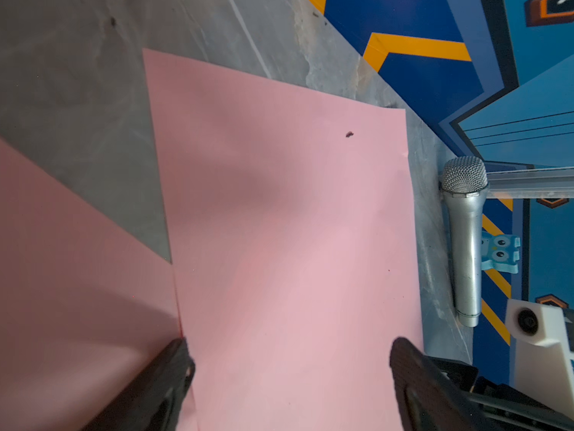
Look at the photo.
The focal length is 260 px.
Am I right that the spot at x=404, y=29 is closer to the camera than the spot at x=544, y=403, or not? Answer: yep
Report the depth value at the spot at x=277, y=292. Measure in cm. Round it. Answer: 13cm
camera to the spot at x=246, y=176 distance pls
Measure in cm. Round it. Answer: 12cm
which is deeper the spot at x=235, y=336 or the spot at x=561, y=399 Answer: the spot at x=561, y=399
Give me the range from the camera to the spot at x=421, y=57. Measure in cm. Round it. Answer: 21cm
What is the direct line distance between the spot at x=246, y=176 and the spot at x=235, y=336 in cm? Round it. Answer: 7cm
